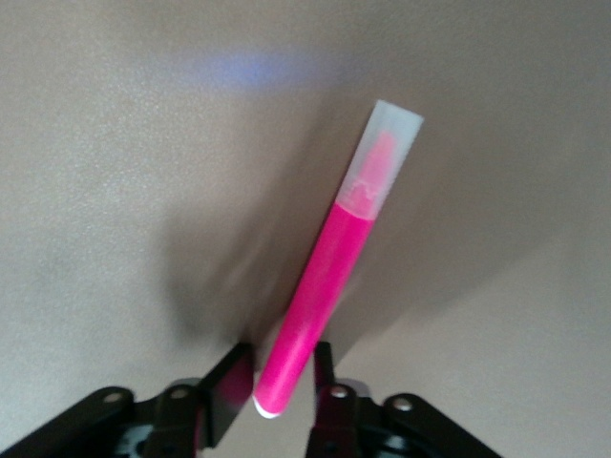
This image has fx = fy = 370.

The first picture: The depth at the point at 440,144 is 0.13 metres.
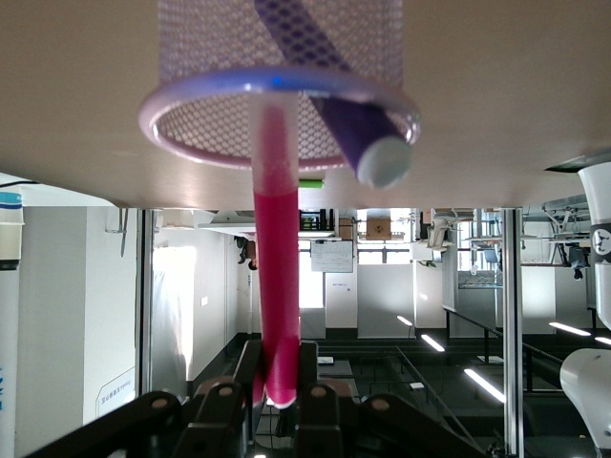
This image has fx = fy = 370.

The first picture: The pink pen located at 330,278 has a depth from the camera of 0.13 metres.
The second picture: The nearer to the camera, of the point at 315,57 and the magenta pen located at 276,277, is the point at 315,57.
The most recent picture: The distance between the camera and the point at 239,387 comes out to 0.12 metres.
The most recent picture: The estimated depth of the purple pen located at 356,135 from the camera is 0.09 metres.
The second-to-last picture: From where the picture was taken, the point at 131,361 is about 0.15 metres away.
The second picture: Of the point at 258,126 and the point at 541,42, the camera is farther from the point at 541,42.
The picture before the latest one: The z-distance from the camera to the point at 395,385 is 0.17 metres.
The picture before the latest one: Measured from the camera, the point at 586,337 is 0.17 metres away.
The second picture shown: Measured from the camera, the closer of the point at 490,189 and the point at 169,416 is the point at 169,416.
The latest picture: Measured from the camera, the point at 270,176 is 0.12 metres away.
